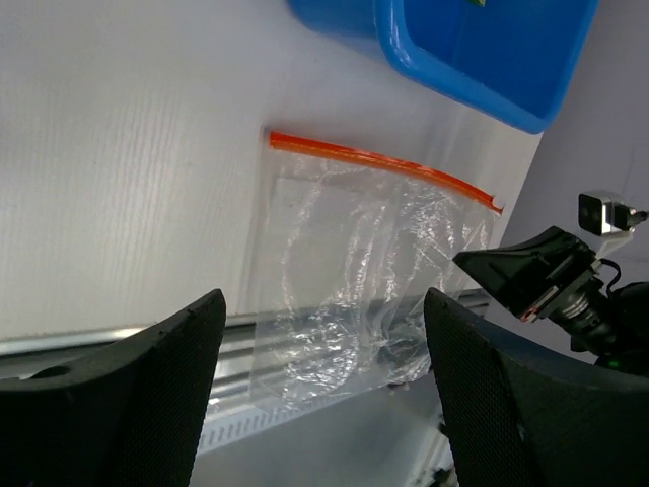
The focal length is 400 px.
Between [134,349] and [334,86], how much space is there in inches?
11.83

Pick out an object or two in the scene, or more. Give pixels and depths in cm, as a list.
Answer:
- crinkled zip-top bag (355, 264): 46.0 cm

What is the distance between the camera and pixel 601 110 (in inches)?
28.73

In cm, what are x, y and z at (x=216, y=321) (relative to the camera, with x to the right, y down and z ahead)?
(-3.7, 2.8, 13.3)

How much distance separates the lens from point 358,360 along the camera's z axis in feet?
1.770

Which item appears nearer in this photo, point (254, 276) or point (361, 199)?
point (254, 276)

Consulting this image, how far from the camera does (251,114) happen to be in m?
0.295

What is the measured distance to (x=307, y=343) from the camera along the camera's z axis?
454mm

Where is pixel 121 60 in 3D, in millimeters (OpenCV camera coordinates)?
(-118, -102, 225)

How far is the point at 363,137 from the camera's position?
0.389 metres

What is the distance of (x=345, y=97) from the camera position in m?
0.352

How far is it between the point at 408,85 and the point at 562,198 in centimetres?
53.3

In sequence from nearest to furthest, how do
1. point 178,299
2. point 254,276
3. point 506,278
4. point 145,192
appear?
point 145,192 → point 178,299 → point 254,276 → point 506,278

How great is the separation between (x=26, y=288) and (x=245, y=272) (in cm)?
15.9

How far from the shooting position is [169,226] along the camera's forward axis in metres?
0.285

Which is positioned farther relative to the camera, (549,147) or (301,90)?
(549,147)

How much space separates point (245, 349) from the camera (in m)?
0.391

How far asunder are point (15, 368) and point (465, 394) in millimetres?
289
